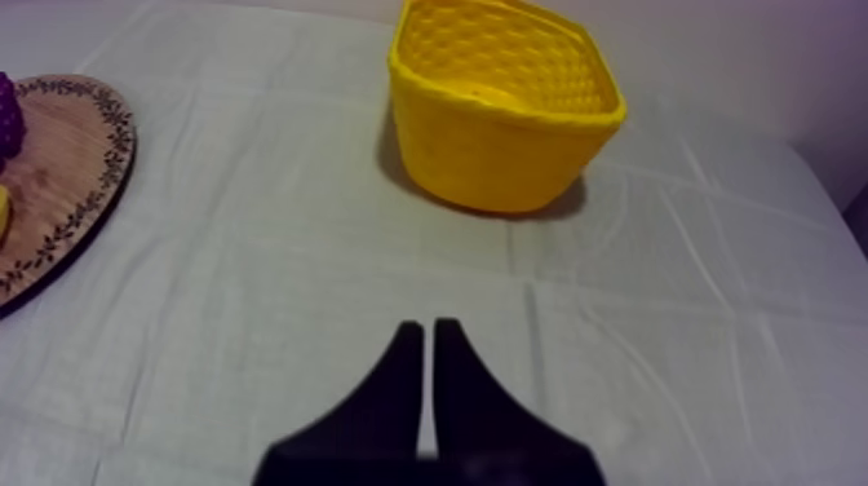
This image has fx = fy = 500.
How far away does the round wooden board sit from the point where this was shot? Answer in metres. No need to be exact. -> 0.32 m
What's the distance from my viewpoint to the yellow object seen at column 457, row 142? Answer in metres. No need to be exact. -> 0.33 m
